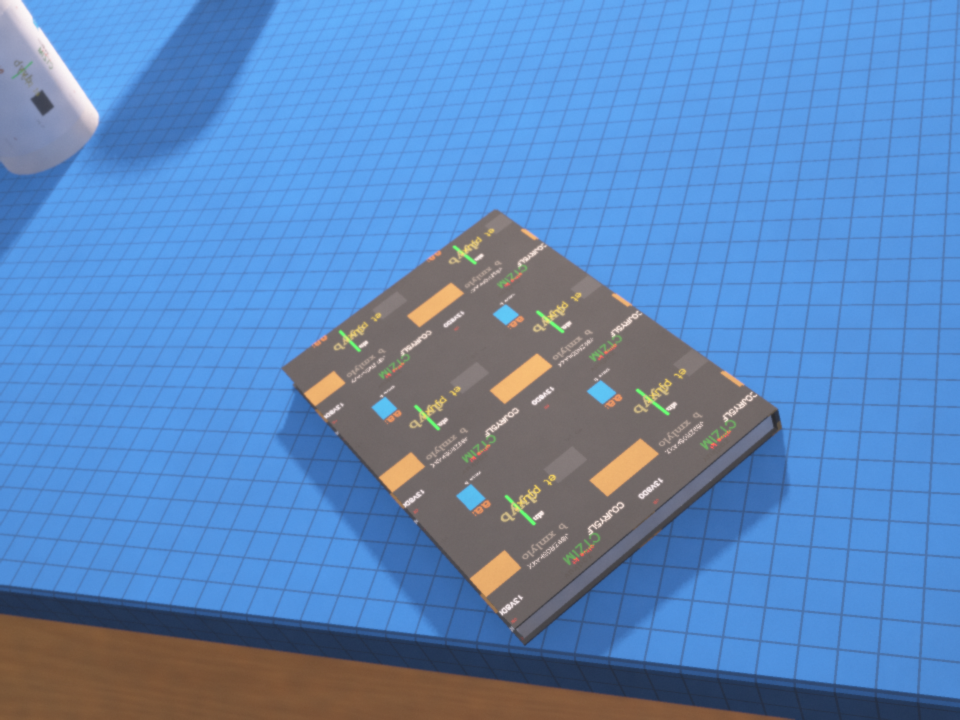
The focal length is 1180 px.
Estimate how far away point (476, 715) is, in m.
1.181
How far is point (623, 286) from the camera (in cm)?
52.2
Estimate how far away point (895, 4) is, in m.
0.589
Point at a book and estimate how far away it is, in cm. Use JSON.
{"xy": [527, 417], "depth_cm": 47.3}
